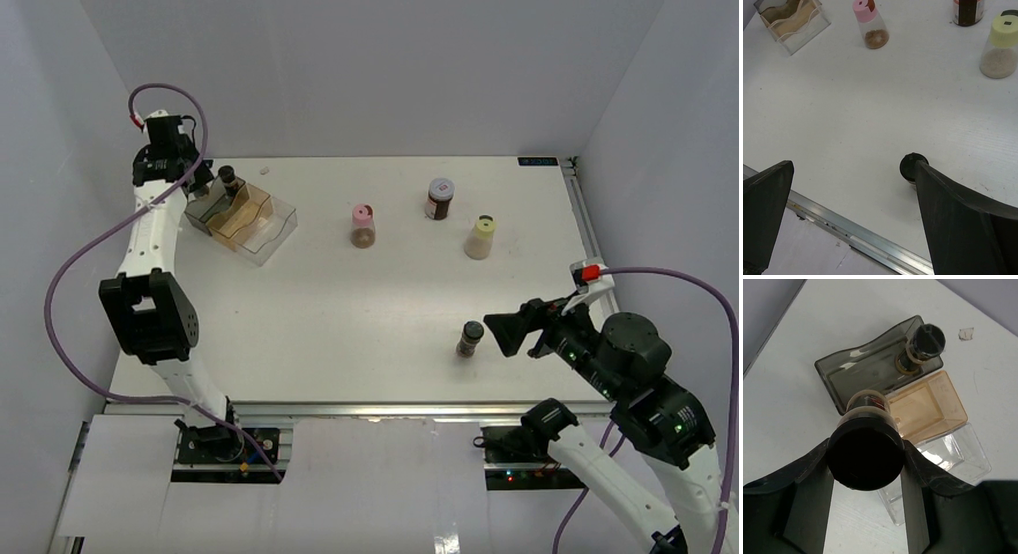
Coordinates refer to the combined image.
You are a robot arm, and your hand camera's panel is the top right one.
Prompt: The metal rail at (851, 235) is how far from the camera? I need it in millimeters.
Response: roughly 412 millimeters

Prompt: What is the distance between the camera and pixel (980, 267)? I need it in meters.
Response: roughly 0.073 meters

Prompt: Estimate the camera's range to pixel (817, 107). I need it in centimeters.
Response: roughly 54.7 centimeters

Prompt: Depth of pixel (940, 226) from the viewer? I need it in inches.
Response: roughly 4.1 inches

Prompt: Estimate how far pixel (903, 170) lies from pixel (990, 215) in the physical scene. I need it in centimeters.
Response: roughly 25.6 centimeters

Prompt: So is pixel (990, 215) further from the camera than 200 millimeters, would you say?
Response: nope

